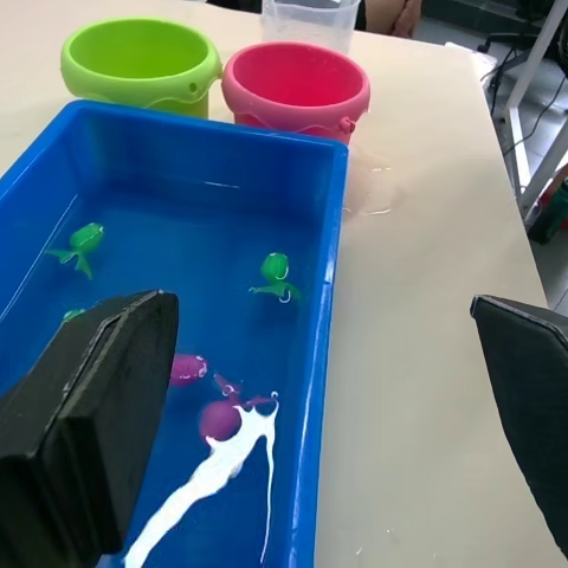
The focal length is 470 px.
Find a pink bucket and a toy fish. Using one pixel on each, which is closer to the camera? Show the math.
Pink bucket: pixel (282, 85), depth ≈ 40.5 cm
Toy fish: pixel (88, 237), depth ≈ 29.9 cm
Comparison: 29.9 < 40.5
Closer to the camera: toy fish
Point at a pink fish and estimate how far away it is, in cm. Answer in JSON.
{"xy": [189, 367], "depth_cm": 25.3}
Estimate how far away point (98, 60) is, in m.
0.381
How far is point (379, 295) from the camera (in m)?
0.326
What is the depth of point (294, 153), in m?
0.326
